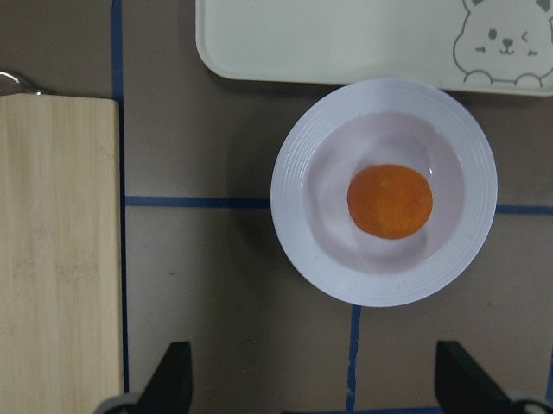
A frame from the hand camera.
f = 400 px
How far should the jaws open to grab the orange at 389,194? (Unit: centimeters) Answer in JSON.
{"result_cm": 7.3}

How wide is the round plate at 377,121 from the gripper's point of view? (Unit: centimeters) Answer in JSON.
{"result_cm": 21.8}

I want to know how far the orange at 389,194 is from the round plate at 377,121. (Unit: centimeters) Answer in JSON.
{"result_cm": 8.3}

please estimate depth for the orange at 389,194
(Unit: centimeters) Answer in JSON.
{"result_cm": 33.9}

